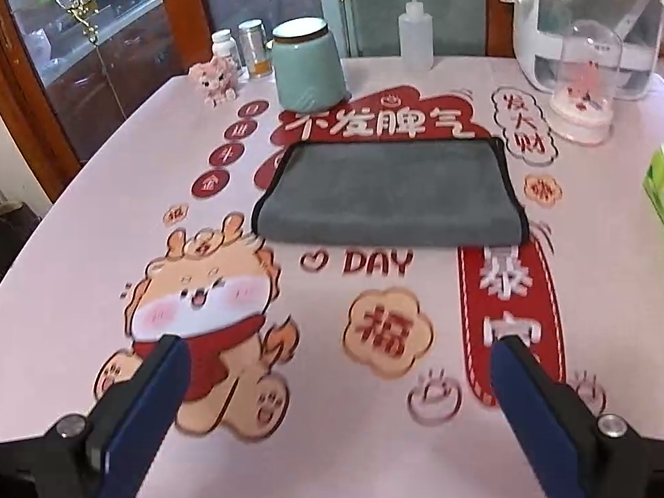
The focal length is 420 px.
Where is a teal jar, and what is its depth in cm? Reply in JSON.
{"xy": [306, 62], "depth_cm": 59.3}
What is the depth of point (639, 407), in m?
0.265
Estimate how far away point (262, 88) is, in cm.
76.0
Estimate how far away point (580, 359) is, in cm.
31.1
